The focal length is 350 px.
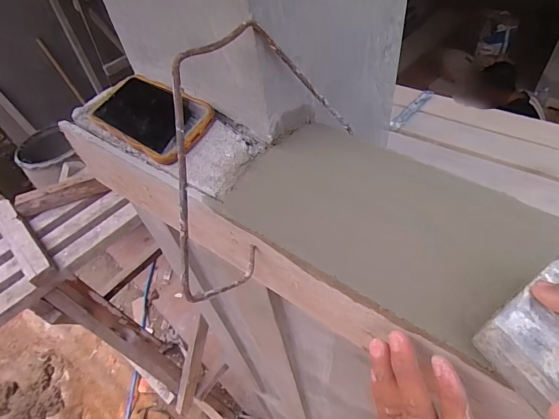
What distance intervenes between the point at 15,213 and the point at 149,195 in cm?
79.0

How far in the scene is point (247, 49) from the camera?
29.1cm

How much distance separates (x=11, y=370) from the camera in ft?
6.928

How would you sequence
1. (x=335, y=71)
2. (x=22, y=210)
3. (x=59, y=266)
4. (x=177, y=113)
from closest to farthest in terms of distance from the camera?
(x=177, y=113), (x=335, y=71), (x=59, y=266), (x=22, y=210)

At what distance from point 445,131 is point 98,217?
919 mm

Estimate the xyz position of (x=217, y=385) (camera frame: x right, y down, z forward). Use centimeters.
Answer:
(-31.5, 90.4, 184.3)

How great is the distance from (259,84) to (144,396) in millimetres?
2083

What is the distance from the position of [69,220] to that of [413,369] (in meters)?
0.961

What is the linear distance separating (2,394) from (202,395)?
1.327 meters

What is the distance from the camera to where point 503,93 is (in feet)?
6.447

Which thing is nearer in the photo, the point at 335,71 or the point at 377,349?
the point at 377,349

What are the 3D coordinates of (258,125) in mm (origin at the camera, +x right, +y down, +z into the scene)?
(-20, -82, 347)

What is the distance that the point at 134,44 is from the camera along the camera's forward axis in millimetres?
428

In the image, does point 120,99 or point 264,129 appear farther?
point 120,99

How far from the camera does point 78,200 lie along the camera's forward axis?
38.29 inches

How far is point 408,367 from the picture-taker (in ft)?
0.748

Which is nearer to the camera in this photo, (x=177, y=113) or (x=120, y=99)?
(x=177, y=113)

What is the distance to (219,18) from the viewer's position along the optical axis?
0.972 ft

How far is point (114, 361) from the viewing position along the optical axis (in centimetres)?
206.5

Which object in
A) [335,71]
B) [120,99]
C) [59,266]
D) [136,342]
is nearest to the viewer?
[335,71]

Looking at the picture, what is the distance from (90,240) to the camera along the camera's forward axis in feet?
3.042

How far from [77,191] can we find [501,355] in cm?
104.2

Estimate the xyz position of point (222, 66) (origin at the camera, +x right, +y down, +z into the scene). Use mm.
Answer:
(-52, -133, 328)
